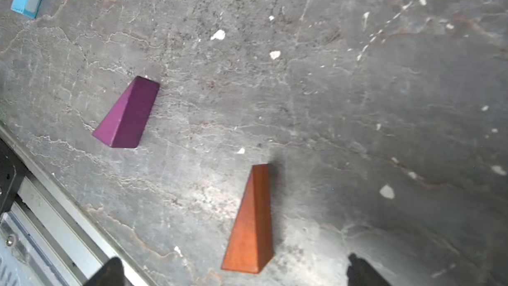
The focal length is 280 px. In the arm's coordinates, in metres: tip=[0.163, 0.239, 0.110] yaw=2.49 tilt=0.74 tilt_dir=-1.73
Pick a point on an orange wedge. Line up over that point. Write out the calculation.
Orange wedge: at (251, 219)
Going straight down, the gripper lands at: (301, 218)
Gap right in the image ~ -0.024 m
Gap up in the image ~ 0.002 m
Image right, in the arm's axes = (cos(yaw), sin(yaw)) = (cos(2.49), sin(2.49)) = (-0.795, 0.606)
Image up, in the arm's axes = (-sin(yaw), cos(yaw)) = (-0.606, -0.795)
Move = gap right * image right + gap up * image up = -0.024 * (-0.795, 0.606) + 0.002 * (-0.606, -0.795) = (0.018, -0.016) m
Goal = tip + move = (0.163, 0.239) + (0.018, -0.016) = (0.181, 0.223) m
Distance to move = sqrt(0.018**2 + (-0.016)**2) = 0.024 m
Already lined up (within 0.02 m)? 0.024 >= 0.02, so no
